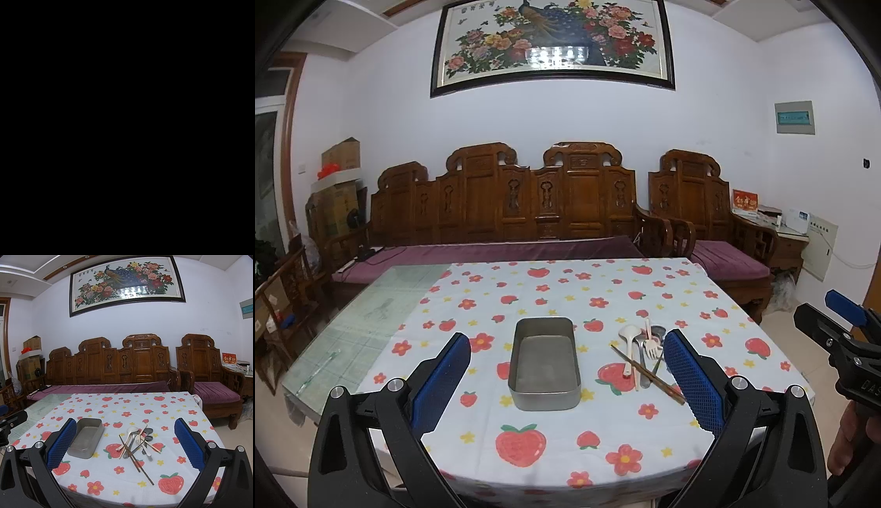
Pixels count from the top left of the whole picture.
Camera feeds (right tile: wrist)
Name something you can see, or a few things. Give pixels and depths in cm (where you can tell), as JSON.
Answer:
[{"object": "strawberry-print tablecloth", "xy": [529, 298], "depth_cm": 70.6}, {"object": "empty rectangular metal tin", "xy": [544, 364], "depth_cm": 46.2}, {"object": "bare glass tabletop", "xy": [357, 313]}]

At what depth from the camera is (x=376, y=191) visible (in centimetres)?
150.0

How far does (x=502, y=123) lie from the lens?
139.8 centimetres

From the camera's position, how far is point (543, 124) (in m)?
1.413

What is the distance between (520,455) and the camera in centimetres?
27.5

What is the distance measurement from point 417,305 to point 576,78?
1.631m

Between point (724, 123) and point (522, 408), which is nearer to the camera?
point (522, 408)

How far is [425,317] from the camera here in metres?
0.599

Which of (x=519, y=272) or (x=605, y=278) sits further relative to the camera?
(x=519, y=272)

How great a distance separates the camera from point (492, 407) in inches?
14.13

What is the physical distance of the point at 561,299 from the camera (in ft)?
2.278

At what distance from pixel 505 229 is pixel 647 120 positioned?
1248 millimetres

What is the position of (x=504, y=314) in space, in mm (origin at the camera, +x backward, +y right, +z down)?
(-629, -171, 131)

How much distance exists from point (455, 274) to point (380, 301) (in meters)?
0.320

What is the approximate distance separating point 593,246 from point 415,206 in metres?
1.344

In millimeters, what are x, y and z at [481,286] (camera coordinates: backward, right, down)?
(-771, -290, 69)

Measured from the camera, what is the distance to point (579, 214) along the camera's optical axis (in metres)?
1.548

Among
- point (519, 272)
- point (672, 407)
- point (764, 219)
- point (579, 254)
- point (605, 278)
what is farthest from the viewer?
point (764, 219)
